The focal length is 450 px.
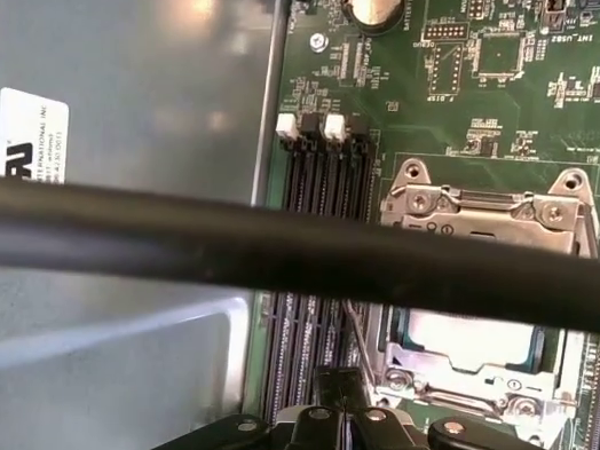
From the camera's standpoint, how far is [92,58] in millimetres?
112

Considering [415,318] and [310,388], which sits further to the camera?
[310,388]

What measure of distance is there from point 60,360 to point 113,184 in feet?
0.157

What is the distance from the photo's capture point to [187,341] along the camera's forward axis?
16.9 cm

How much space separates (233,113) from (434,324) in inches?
4.33

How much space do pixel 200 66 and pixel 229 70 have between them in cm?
1.8

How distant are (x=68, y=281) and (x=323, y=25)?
5.76 inches

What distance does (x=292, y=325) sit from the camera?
19.3 cm

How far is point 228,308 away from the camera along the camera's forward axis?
19.1 centimetres

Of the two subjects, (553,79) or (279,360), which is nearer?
(553,79)

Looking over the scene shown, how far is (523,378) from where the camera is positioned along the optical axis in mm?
155

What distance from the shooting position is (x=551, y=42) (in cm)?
16.3

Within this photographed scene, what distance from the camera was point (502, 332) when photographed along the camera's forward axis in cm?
15.7

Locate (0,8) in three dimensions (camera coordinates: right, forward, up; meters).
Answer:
(-0.059, 0.091, 0.043)

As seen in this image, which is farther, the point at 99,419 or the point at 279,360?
the point at 279,360

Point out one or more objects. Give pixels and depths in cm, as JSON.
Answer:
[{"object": "green circuit board", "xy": [486, 93], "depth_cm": 17.1}]

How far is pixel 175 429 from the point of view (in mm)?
167

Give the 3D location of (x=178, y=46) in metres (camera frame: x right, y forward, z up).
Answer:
(-0.038, 0.142, 0.055)
